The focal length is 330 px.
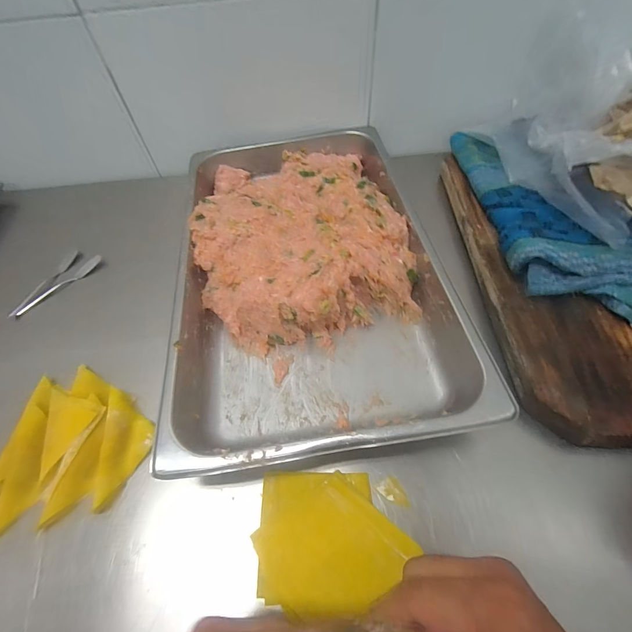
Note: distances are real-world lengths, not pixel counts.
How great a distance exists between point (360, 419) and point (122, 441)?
25.3cm

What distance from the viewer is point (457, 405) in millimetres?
337

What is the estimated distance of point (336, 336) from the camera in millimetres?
414

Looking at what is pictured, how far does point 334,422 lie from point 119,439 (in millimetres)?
228

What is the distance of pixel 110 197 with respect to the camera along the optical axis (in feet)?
2.082

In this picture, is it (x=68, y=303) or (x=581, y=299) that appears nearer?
(x=581, y=299)

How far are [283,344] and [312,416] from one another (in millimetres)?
97

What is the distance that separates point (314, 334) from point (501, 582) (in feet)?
0.946

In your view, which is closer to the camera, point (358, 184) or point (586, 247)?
point (586, 247)

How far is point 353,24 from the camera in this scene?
0.587m

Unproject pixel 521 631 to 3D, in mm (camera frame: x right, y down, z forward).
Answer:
(92, 141, 150)

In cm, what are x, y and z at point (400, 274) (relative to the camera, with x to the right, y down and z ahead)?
(10.2, -5.0, 40.6)

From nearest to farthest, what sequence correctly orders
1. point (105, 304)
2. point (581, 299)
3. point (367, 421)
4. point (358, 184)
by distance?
point (367, 421)
point (581, 299)
point (358, 184)
point (105, 304)

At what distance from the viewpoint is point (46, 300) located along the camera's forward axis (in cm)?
49.0

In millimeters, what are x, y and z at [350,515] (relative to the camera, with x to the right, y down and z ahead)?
(31, 181, 303)

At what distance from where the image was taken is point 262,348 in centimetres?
40.8

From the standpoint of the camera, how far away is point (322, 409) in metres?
0.364

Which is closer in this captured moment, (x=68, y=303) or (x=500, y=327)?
(x=500, y=327)

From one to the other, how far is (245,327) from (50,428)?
0.760ft

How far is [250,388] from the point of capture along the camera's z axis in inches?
15.11

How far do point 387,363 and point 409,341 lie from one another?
0.133 ft

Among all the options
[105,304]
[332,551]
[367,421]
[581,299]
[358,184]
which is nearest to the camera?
[332,551]

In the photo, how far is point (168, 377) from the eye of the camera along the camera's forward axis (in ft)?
1.091
